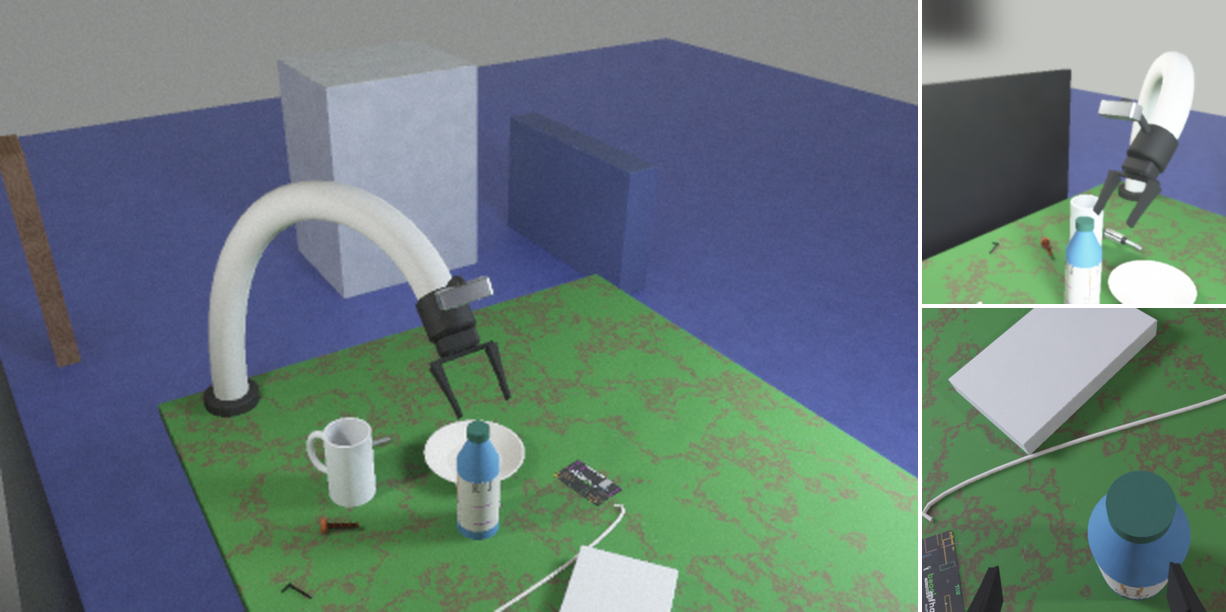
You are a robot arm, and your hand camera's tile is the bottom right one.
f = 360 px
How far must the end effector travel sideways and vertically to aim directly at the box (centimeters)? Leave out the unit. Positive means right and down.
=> (-3.1, -4.5)
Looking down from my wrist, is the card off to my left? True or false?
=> true
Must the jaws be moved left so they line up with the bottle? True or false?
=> false
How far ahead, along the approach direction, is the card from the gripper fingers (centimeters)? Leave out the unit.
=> 14.1
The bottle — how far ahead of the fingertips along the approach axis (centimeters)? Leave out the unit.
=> 1.6
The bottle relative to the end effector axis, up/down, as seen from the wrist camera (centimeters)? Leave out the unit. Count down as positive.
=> -1.7
